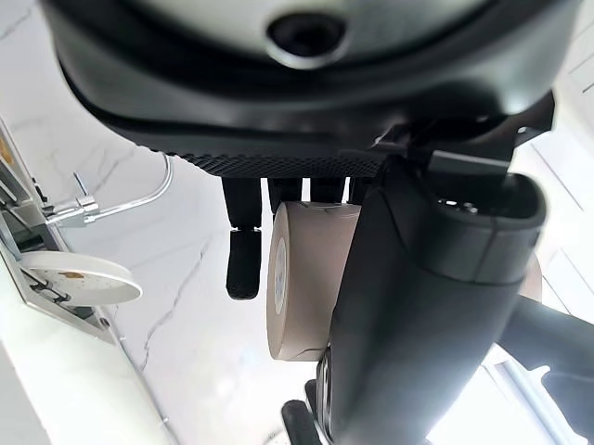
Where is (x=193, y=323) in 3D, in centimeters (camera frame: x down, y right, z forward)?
(21.4, -28.0, 67.8)

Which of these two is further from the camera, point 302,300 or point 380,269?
point 302,300

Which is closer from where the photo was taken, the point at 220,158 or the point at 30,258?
the point at 220,158

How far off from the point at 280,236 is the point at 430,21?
0.094 m

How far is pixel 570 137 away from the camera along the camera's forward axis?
0.970 metres

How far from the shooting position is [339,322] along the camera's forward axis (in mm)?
87

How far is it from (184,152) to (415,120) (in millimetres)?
56

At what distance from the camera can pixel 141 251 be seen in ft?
2.260

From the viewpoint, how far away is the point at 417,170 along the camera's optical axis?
0.061 meters

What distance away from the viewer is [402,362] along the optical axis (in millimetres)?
73

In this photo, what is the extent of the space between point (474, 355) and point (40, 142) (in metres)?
0.974

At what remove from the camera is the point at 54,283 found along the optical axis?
1.310ft

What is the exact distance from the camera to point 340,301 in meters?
0.087

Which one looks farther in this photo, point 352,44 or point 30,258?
point 30,258

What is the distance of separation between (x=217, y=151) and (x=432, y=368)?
0.077 m

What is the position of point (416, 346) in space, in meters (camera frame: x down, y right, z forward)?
(0.028, 0.026, 0.070)

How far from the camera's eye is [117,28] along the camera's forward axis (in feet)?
0.147

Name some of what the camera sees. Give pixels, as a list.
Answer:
- cup [305, 277]
